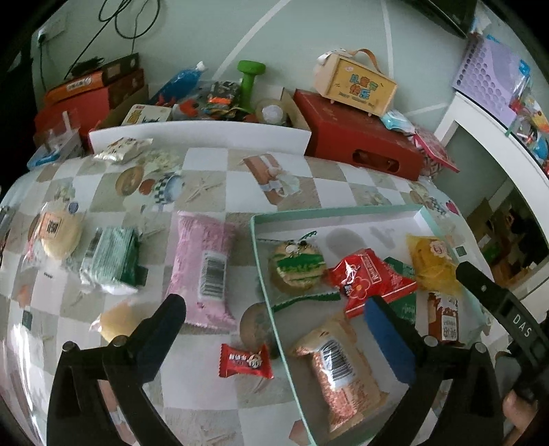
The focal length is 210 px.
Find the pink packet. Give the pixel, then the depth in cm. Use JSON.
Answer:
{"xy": [204, 271], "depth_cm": 15.5}

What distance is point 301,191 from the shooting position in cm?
27.7

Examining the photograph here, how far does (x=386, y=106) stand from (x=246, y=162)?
483 mm

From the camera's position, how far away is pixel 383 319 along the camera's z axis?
84 millimetres

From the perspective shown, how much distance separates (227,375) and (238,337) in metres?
0.036

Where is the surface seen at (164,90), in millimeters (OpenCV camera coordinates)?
(-278, -372, 389)

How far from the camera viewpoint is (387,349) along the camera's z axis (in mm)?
74

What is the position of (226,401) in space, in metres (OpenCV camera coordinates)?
(-0.037, 0.131, 0.127)

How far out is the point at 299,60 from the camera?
1.415ft

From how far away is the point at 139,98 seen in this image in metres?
0.389

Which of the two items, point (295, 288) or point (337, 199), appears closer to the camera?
point (295, 288)

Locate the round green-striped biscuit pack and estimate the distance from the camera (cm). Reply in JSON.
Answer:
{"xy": [297, 266], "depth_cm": 18.7}

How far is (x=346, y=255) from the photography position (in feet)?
0.763

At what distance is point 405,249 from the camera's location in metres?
0.258

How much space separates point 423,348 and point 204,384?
15.4 centimetres

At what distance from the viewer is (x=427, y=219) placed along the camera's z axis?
284mm

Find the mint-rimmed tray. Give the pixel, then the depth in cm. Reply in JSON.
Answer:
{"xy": [338, 212], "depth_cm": 24.0}

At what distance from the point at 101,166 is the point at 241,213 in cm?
22.9

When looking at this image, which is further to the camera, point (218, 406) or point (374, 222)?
point (374, 222)

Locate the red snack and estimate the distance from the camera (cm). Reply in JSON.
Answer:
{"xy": [371, 281], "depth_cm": 16.0}

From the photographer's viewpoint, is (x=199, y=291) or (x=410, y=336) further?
(x=199, y=291)
